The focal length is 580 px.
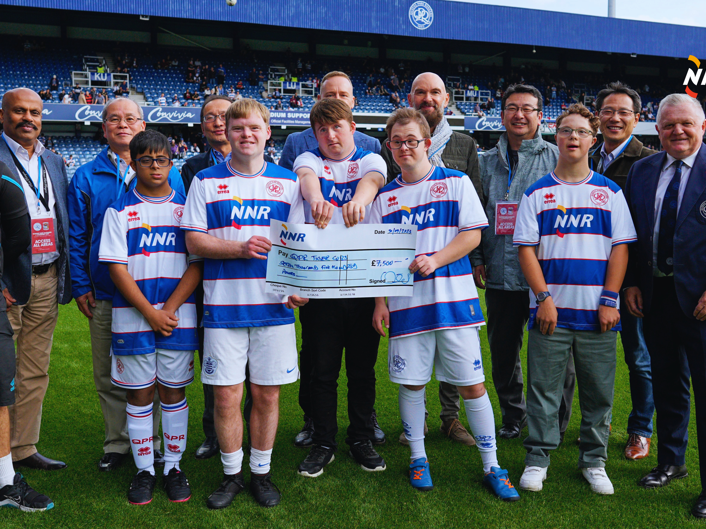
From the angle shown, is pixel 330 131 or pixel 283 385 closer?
pixel 330 131

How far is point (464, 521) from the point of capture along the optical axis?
2965mm

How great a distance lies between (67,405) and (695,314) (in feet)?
14.4

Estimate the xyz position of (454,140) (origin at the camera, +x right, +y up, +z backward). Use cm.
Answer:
(68, 84, -398)

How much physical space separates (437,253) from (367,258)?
0.37 m

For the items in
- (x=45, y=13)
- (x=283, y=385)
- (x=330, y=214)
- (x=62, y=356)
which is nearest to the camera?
(x=330, y=214)

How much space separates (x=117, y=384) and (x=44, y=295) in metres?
0.86

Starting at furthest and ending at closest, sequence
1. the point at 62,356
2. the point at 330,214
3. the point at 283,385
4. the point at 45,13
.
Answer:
the point at 45,13
the point at 62,356
the point at 283,385
the point at 330,214

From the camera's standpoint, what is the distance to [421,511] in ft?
10.0

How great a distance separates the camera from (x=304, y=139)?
3886 mm

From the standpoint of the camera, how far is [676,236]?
3.21 meters

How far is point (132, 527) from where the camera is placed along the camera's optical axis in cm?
285

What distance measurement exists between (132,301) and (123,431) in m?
1.09

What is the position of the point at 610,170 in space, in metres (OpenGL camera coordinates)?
(1.76, 0.65, -4.09)

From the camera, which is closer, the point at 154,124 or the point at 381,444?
the point at 381,444

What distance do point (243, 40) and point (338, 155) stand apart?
30651 millimetres

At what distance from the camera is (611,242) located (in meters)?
3.29

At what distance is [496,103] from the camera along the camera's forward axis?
118ft

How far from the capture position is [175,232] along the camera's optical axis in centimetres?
317

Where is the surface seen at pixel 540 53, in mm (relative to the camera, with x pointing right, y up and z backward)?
(11639, 13178, -36943)

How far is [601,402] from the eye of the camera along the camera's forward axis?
11.0 feet

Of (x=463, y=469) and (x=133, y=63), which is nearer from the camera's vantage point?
(x=463, y=469)

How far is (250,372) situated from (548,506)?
5.68ft
